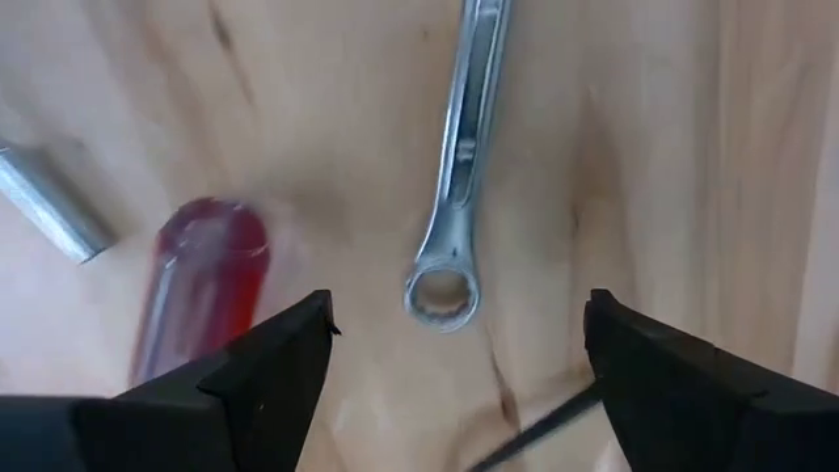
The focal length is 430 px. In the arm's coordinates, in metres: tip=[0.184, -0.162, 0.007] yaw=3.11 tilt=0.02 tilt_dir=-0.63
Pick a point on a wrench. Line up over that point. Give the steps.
Wrench: at (459, 171)
Spot straight below the gripper: (459, 296)
Offset right in the image ≈ -0.001 m
Offset up in the image ≈ 0.036 m
Image right, in the arm's axes = (cos(yaw), sin(yaw)) = (cos(3.11), sin(3.11)) = (-1.000, 0.032)
Image up, in the arm's axes = (-sin(yaw), cos(yaw)) = (-0.032, -1.000)
Move = offset right × image right + offset up × image up = -0.001 × (-1.000, 0.032) + 0.036 × (-0.032, -1.000) = (0.000, -0.036) m
New position = tip + move = (0.184, -0.162) + (0.000, -0.036) = (0.184, -0.198) m
Length of the move = √(0.000² + (-0.036)²) = 0.036 m
Lined up before the move (within 0.02 m)? 0.036 ≥ 0.02, so no
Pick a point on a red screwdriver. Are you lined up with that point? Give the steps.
Red screwdriver: at (197, 295)
Spot straight below the gripper: (459, 296)
Offset right in the image ≈ -0.065 m
Offset up in the image ≈ 0.007 m
Image right, in the arm's axes = (cos(yaw), sin(yaw)) = (cos(3.11), sin(3.11)) = (-1.000, 0.032)
Image up, in the arm's axes = (-sin(yaw), cos(yaw)) = (-0.032, -1.000)
Move = offset right × image right + offset up × image up = -0.065 × (-1.000, 0.032) + 0.007 × (-0.032, -1.000) = (0.065, -0.009) m
New position = tip + move = (0.184, -0.162) + (0.065, -0.009) = (0.249, -0.171) m
Length of the move = √(0.065² + (-0.009)²) = 0.066 m
Lined up (within 0.02 m)? 0.066 ≥ 0.02, so no
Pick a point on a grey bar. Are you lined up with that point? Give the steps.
Grey bar: at (46, 203)
Spot straight below the gripper: (459, 296)
Offset right in the image ≈ -0.109 m
Offset up in the image ≈ 0.027 m
Image right, in the arm's axes = (cos(yaw), sin(yaw)) = (cos(3.11), sin(3.11)) = (-1.000, 0.032)
Image up, in the arm's axes = (-sin(yaw), cos(yaw)) = (-0.032, -1.000)
Move = offset right × image right + offset up × image up = -0.109 × (-1.000, 0.032) + 0.027 × (-0.032, -1.000) = (0.108, -0.030) m
New position = tip + move = (0.184, -0.162) + (0.108, -0.030) = (0.292, -0.192) m
Length of the move = √(0.108² + (-0.030)²) = 0.112 m
Lined up (within 0.02 m)? 0.112 ≥ 0.02, so no
